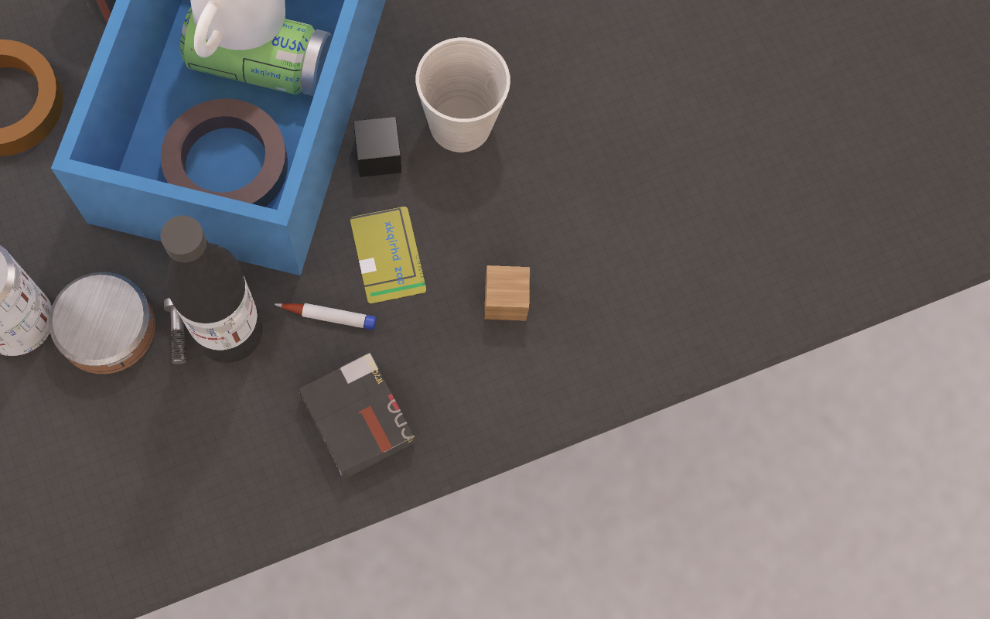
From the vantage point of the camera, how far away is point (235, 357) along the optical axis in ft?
3.684

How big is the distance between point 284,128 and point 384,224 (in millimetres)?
134

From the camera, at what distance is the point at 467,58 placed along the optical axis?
3.830 feet

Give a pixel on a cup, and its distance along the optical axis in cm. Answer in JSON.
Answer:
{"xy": [462, 91], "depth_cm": 121.3}

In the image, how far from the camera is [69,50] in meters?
1.220

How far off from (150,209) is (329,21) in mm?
279

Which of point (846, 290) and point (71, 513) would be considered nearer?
point (71, 513)

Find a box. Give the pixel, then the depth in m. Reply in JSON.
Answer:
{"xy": [356, 415], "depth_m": 1.095}

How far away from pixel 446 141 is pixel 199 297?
12.03 inches

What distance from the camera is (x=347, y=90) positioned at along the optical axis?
3.840 feet

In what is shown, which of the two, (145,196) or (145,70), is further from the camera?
(145,70)

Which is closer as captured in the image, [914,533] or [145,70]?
[145,70]

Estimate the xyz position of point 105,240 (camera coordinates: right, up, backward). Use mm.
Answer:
(-352, 63, -1162)

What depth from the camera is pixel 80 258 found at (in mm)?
1156

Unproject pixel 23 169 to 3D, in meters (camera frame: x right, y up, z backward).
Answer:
(-0.433, 0.128, -1.180)

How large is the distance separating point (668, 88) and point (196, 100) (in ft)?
1.474

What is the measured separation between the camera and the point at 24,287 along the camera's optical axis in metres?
1.049

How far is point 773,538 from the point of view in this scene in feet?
6.408

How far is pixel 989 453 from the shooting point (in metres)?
2.012
